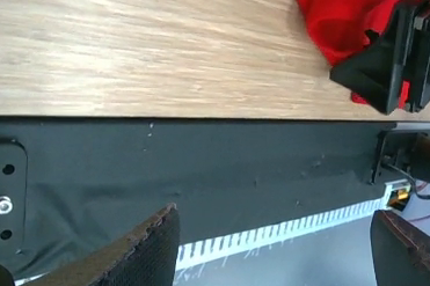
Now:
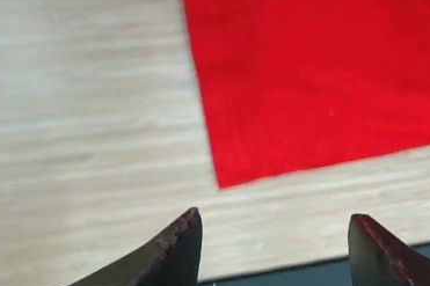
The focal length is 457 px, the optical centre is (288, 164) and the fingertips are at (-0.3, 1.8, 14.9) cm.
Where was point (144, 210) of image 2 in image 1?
[107, 4]
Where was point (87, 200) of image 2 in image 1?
out of view
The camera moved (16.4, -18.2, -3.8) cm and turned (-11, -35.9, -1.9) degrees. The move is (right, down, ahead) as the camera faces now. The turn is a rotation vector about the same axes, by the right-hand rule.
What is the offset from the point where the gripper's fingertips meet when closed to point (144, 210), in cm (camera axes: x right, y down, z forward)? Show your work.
Match in image 1: (107, 4)
Lens distortion: small
With the camera's turn undone = (107, 4) rotated by (11, 35.9, 1.9) degrees = (410, -98)
Disparity in y = -98 - 210 = -308 px
Pixels from centre = -98 - 164 = -262 px
Depth = (focal length * move down - pixels from centre * move ahead) / disparity = (457 * (-18.2) - (-262) * (-3.8)) / (-308) = (-8317.4 - 995.6) / (-308) = -9313 / (-308) = 30.2 cm
Right of the camera = (x - centre x) * depth / focal length = (144 - 288) * 30.2 / 457 = -9.5 cm
Down from the camera = (y - centre y) * depth / focal length = (210 - 164) * 30.2 / 457 = 3.0 cm
Offset = (right, down, depth) - fingertips = (-9.5, 3.0, 30.2) - (-0.3, 1.8, 14.9) = (-9.2, 1.2, 15.3) cm
Between the fingers? no
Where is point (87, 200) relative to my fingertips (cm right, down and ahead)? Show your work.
Match in image 1: out of view, so can't triangulate
Estimated depth: about 28.8 cm
Right of the camera = (x - centre x) * depth / focal length = (87 - 288) * 28.8 / 457 = -12.7 cm
Down from the camera = (y - centre y) * depth / focal length = (200 - 164) * 28.8 / 457 = 2.3 cm
Offset = (right, down, depth) - fingertips = (-12.7, 2.3, 28.8) - (-0.3, 1.8, 14.9) = (-12.4, 0.5, 13.9) cm
Between the fingers? no
